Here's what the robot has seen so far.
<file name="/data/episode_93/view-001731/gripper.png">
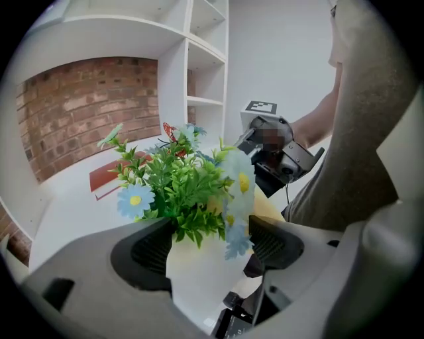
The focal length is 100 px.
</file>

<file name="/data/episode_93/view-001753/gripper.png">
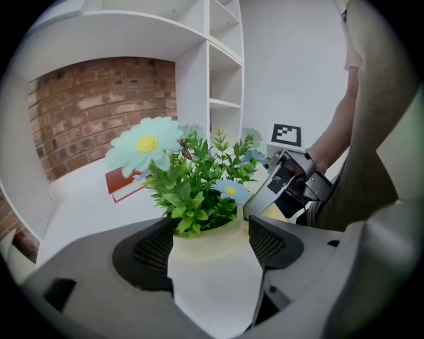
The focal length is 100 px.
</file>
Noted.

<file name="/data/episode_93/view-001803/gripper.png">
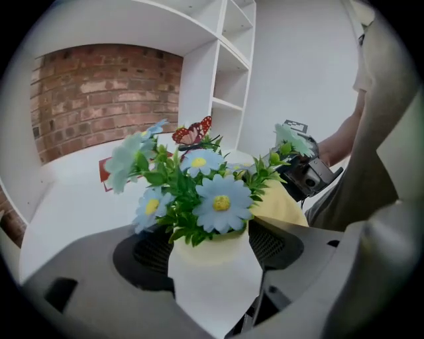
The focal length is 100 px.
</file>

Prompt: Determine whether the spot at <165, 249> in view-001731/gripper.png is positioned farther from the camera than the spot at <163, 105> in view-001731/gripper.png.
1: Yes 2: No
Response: 2: No

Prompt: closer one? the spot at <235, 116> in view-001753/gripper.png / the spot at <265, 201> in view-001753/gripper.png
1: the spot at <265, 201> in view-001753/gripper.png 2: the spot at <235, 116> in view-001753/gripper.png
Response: 1: the spot at <265, 201> in view-001753/gripper.png

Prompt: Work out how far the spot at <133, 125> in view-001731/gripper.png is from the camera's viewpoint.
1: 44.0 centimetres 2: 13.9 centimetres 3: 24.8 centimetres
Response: 1: 44.0 centimetres

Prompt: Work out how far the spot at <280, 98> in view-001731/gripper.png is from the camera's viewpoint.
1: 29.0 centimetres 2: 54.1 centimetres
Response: 2: 54.1 centimetres

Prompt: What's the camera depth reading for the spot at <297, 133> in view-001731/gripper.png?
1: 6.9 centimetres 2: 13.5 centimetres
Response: 2: 13.5 centimetres

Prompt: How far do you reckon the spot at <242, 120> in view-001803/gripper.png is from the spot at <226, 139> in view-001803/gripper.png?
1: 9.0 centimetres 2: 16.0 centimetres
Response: 2: 16.0 centimetres

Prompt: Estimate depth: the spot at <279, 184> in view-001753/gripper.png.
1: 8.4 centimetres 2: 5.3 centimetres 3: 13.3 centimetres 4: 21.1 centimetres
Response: 3: 13.3 centimetres

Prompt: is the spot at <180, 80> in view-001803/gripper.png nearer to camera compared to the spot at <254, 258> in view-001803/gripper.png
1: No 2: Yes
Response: 1: No

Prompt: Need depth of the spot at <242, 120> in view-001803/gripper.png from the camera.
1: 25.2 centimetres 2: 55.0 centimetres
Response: 2: 55.0 centimetres

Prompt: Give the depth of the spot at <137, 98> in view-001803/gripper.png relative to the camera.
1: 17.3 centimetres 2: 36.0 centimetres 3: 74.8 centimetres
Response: 2: 36.0 centimetres

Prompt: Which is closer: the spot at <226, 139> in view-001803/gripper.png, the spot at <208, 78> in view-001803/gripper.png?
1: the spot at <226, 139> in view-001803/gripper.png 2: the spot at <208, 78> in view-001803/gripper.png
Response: 2: the spot at <208, 78> in view-001803/gripper.png

